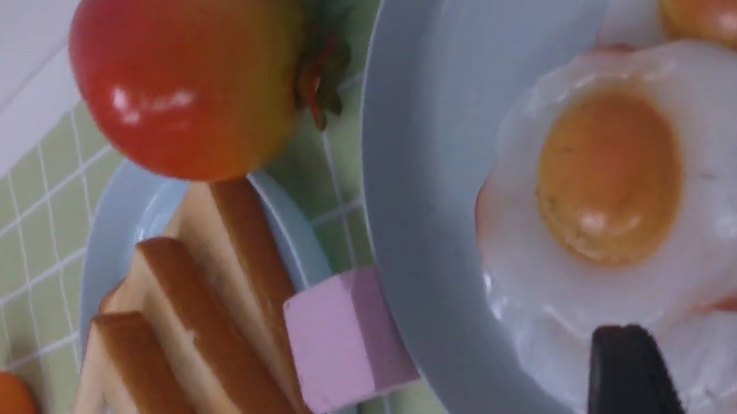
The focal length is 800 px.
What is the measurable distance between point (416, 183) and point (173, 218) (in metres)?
0.129

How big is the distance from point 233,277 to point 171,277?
25 mm

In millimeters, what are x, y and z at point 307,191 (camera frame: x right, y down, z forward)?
(-23, -6, 304)

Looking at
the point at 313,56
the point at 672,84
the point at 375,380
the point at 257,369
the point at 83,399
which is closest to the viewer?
the point at 672,84

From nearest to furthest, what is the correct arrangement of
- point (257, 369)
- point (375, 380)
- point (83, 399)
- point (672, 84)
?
point (672, 84)
point (375, 380)
point (257, 369)
point (83, 399)

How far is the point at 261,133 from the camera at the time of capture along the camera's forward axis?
0.867ft

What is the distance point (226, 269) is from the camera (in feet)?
1.013

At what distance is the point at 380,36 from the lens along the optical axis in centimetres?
24.2

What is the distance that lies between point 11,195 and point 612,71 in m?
0.429

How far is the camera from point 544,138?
0.201 m

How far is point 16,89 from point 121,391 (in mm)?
261

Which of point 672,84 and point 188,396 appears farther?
point 188,396

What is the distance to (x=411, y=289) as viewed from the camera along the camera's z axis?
0.792 ft

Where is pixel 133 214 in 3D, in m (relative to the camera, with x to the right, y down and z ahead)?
(-0.106, 0.003, 0.378)

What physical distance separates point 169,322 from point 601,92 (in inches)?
7.45

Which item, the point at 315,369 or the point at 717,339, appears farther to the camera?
the point at 315,369

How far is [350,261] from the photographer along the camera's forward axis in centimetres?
28.8

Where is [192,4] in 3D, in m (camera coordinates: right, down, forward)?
(-0.052, -0.060, 0.243)

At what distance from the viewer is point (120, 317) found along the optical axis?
1.046 feet

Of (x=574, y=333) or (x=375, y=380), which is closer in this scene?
(x=574, y=333)

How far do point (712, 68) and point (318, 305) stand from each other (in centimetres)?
13.1

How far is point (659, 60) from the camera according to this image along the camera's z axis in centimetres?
18.1

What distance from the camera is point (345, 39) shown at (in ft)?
0.930
